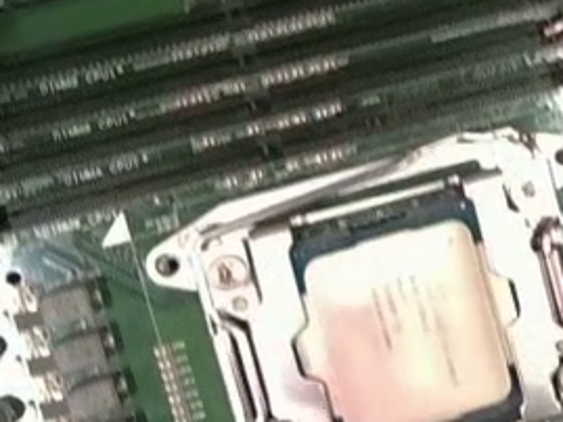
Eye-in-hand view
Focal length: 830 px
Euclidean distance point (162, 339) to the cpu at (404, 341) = 2.1 in
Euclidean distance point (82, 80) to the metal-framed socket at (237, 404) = 3.1 in
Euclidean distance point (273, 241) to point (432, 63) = 2.1 in
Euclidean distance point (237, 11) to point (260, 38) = 0.3 in
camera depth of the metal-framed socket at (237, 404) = 7.3 in
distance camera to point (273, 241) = 7.3 in
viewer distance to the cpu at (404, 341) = 7.2 in
